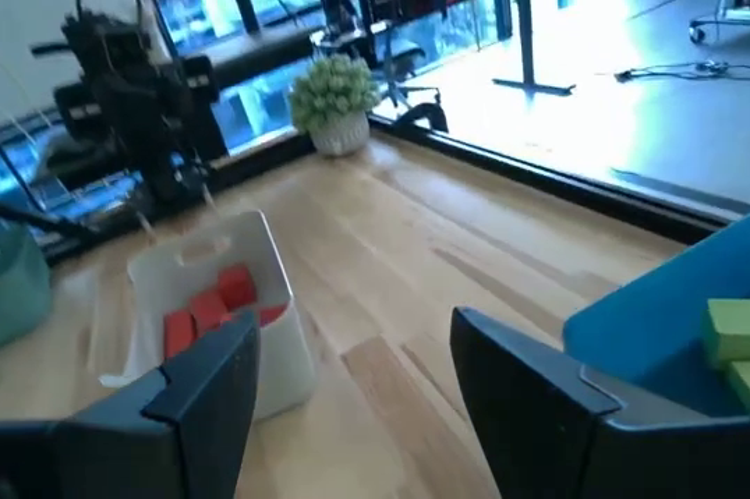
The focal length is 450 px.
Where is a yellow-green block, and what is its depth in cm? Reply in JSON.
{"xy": [729, 331], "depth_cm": 24.0}
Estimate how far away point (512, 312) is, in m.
0.346
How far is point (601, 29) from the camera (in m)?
3.805
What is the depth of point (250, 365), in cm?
9.3
